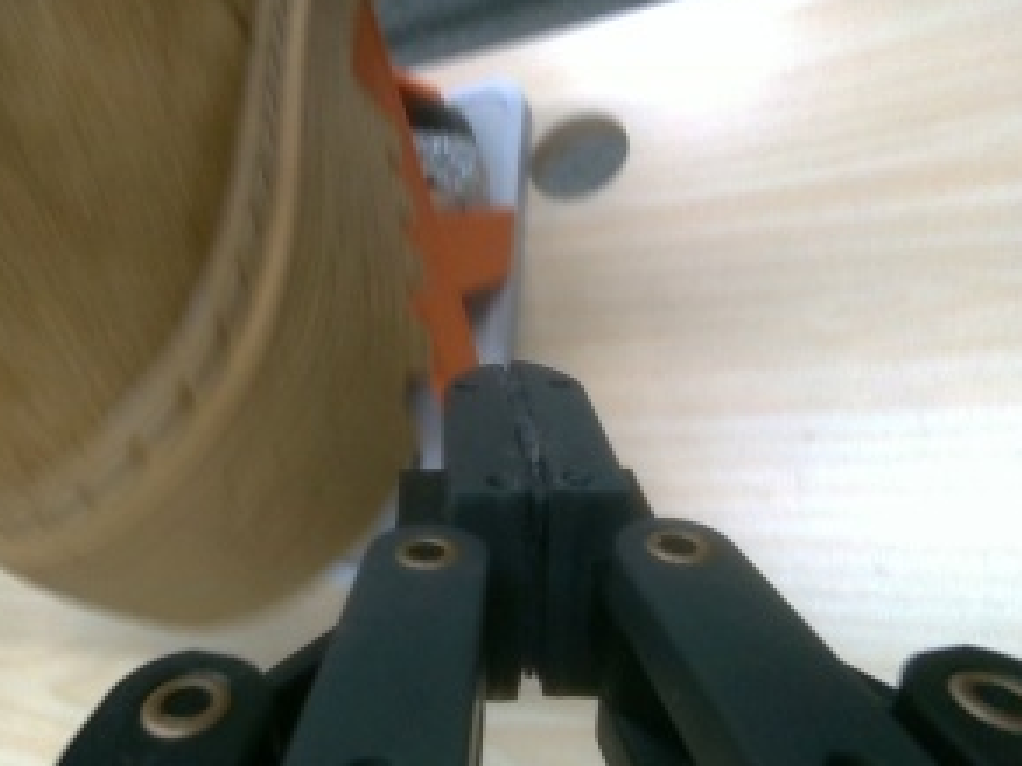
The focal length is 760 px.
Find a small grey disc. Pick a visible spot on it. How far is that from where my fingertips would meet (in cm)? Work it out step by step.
Where the fingertips would meet: at (496, 418), depth ≈ 11.2 cm
Small grey disc: at (572, 152), depth ≈ 36.3 cm
Ahead = object depth - fingertip depth = 36.3 - 11.2 = 25.1 cm
Right of the fingertips ≈ 5.6 cm
Down from the fingertips ≈ -11.3 cm
Straight-line distance = √(ahead² + right² + down²) = √(25.1² + 5.6² + (-11.3)²) = 28.1 cm
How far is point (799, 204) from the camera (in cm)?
30.6
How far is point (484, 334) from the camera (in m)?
0.34
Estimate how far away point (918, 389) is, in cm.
26.6
